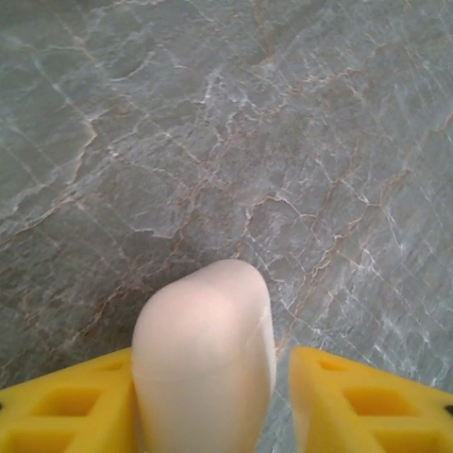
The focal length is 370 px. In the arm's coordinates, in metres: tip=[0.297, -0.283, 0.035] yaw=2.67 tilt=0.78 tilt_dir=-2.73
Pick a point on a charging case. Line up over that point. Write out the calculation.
Charging case: at (202, 322)
Spot straight below the gripper: (221, 364)
Offset right in the picture ~ -0.016 m
Offset up in the picture ~ 0.013 m
Picture right, in the arm's axes = (cos(yaw), sin(yaw)) = (cos(2.67), sin(2.67)) = (-0.891, 0.454)
Picture up, in the arm's axes = (-sin(yaw), cos(yaw)) = (-0.454, -0.891)
Move = offset right * picture right + offset up * picture up = -0.016 * (-0.891, 0.454) + 0.013 * (-0.454, -0.891) = (0.008, -0.019) m
Goal = tip + move = (0.297, -0.283) + (0.008, -0.019) = (0.305, -0.302) m
Length of the move = sqrt(0.008**2 + (-0.019)**2) = 0.021 m
Lined up to begin with (within 0.02 m)? 0.021 >= 0.02, so no
